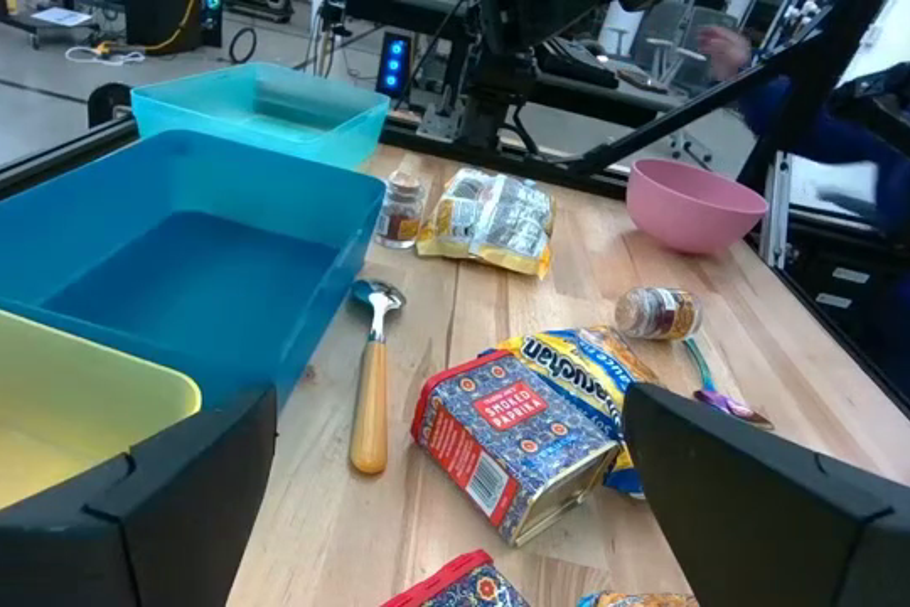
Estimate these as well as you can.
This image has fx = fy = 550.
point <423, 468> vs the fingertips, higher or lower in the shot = lower
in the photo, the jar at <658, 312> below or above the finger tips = above
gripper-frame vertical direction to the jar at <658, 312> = down
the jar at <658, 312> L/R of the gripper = right
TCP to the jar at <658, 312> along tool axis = 0.30 m
